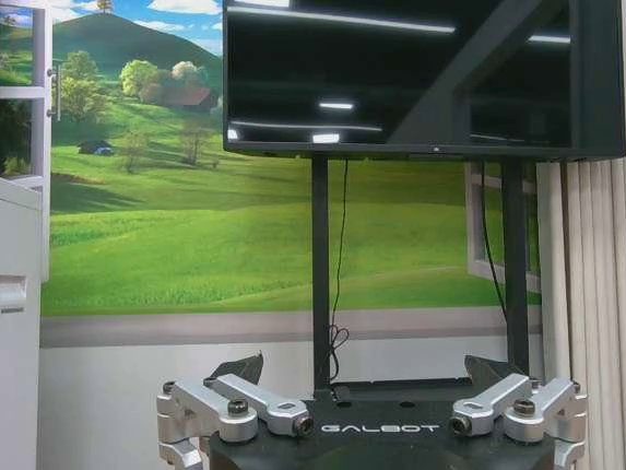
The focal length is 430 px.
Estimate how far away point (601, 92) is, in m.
1.03
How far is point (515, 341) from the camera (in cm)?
111.5
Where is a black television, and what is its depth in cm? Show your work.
Pixel: (367, 79)
Edges: (224, 80), (622, 80)
Apparent size = 622 - 224 = 398 px
Physical size ≈ 94.8 cm
Distance = focal length * physical size / apparent size = 430 * 94.8 / 398 = 102.4 cm
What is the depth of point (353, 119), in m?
0.96
